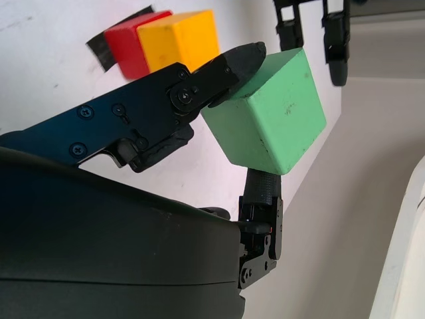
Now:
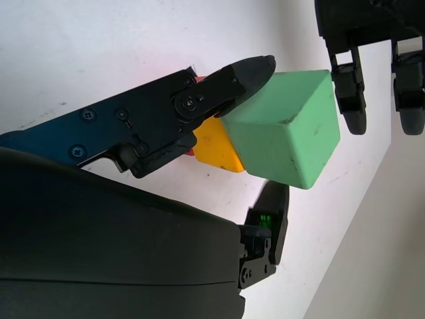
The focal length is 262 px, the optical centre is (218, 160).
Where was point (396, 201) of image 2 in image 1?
[343, 169]
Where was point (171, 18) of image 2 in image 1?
out of view
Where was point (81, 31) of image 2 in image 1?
out of view
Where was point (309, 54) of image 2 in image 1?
[266, 16]
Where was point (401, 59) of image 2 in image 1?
[329, 16]
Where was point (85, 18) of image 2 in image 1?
out of view
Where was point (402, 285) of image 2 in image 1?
[342, 238]
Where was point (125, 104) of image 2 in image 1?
on the gripper
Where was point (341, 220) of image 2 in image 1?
[293, 180]
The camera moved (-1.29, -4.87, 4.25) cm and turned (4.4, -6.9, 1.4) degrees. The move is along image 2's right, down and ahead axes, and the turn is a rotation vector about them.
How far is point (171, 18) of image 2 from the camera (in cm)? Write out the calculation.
In image 1: out of view, so can't triangulate
Depth ~ 22.6 cm
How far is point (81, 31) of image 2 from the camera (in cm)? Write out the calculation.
In image 1: out of view, so can't triangulate
Depth ~ 18.0 cm
